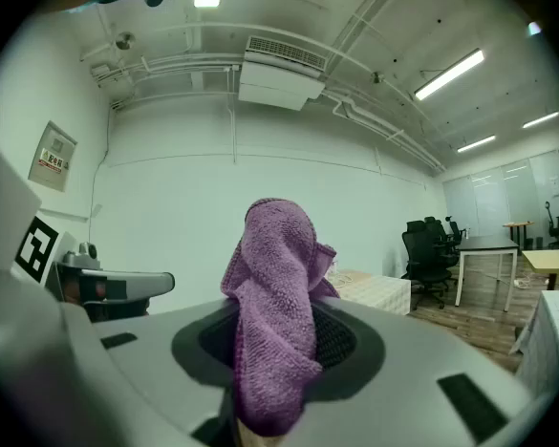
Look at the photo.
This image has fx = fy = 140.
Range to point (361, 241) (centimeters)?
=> 203.1 centimeters
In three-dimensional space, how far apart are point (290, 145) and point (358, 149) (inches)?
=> 55.2 inches
